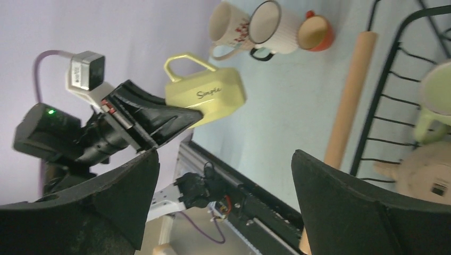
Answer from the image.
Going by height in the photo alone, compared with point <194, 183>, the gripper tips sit higher.
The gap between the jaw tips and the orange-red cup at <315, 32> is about 42.3 cm.
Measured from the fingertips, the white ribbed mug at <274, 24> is 41.3 cm away.
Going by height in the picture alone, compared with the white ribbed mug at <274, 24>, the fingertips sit lower.
